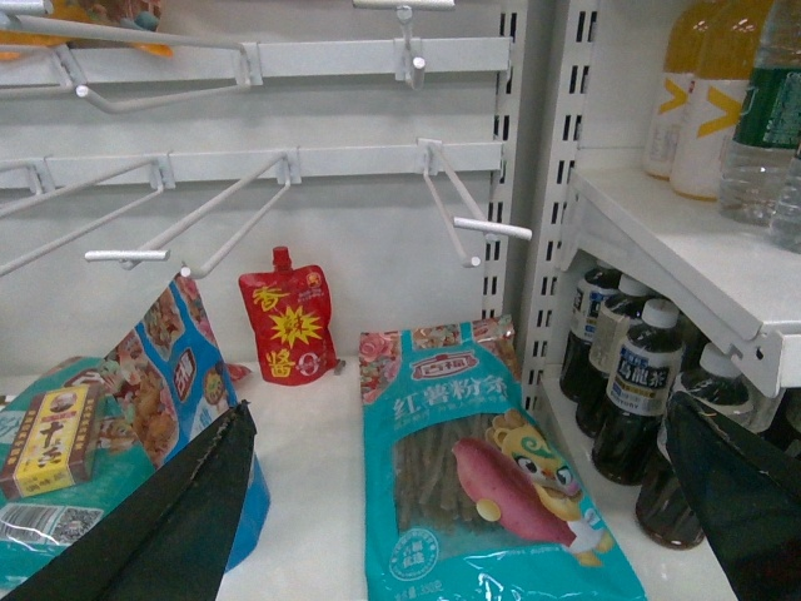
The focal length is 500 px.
[request] how much left or right till im lined up with the teal snack bag at (482, 513)
No need to be exact.
[reply] Something like 50 millimetres to the right.
[request] What's the along-axis gap between the gripper tips and the teal snack bag at (482, 513)? No need to be exact.
[reply] I'd say 187 millimetres.
[request] Gripper vs the teal snack bag at (482, 513) in the camera picture: move up or move down to point straight at it?
[reply] Shift down.
